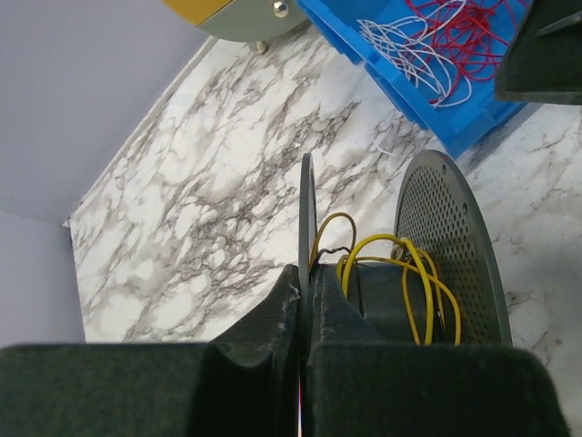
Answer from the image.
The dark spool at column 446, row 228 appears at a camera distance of sixteen centimetres.
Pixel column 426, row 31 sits forty centimetres from the camera.
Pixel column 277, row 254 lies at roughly forty-five centimetres from the camera.
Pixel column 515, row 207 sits thirty-one centimetres from the camera.
